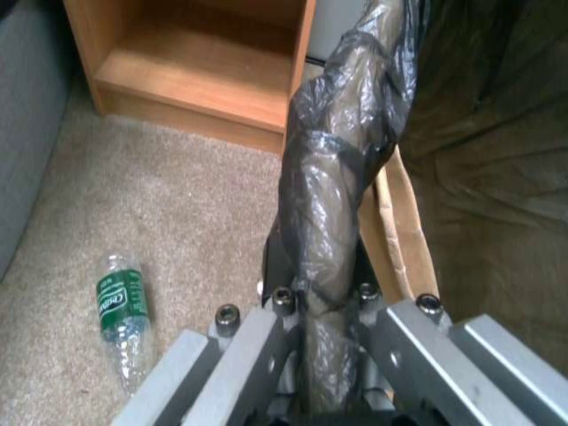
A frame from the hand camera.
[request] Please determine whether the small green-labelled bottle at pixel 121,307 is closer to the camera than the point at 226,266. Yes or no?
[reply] yes
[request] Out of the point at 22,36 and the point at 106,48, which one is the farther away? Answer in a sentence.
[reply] The farther one is the point at 106,48.
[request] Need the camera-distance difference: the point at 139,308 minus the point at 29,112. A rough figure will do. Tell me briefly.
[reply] Looks like -0.07 metres.
